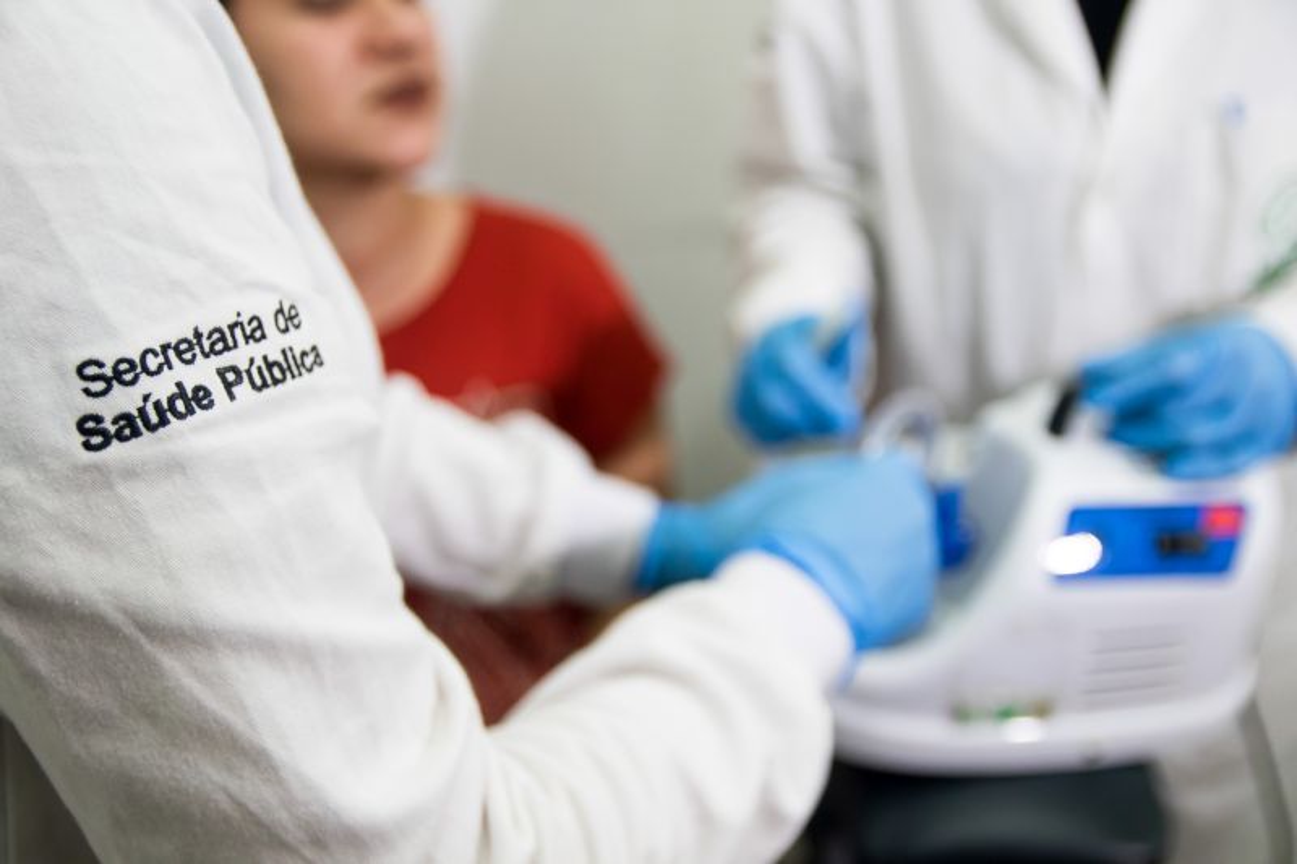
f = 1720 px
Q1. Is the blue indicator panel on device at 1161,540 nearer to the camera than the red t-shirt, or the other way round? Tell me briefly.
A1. The blue indicator panel on device is nearer the lens.

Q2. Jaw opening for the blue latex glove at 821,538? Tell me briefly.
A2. 11.5 centimeters wide.

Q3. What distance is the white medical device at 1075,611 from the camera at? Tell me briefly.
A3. I'd say 105.6 centimeters.

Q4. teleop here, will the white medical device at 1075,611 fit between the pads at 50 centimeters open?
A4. Yes.

